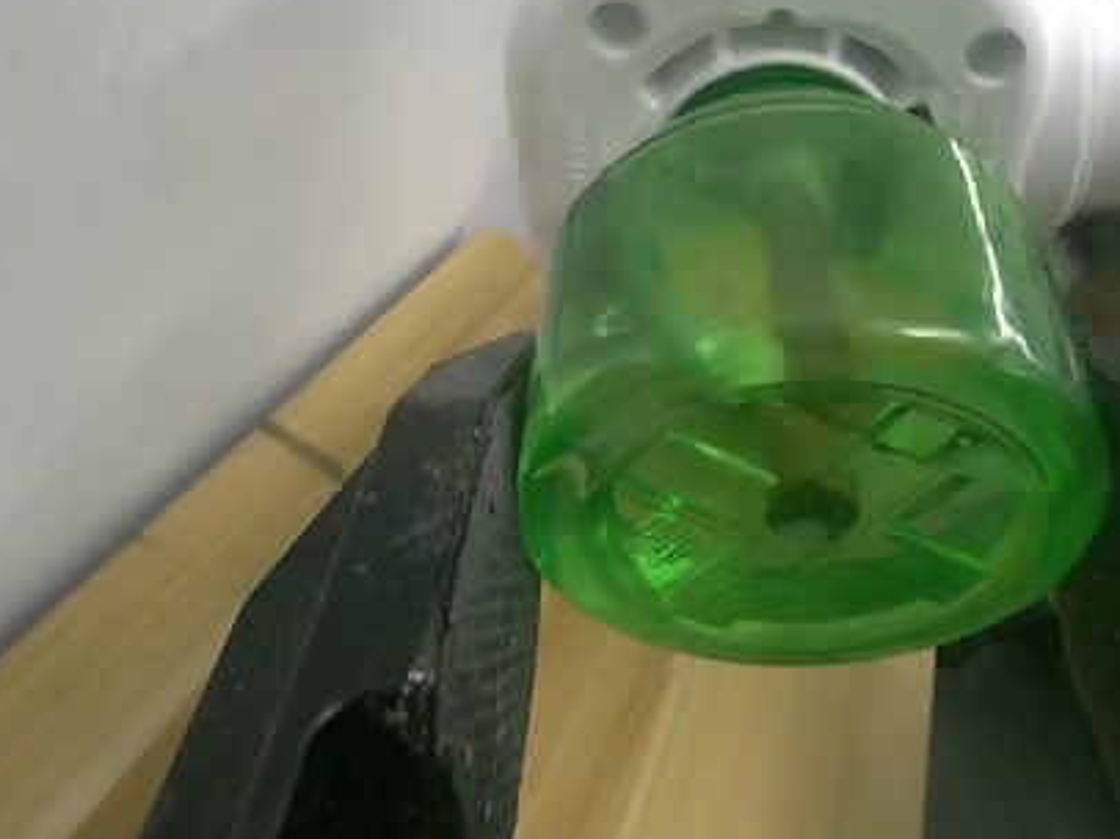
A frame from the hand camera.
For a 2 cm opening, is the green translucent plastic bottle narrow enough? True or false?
false

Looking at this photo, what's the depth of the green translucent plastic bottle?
Close to 7.4 cm.

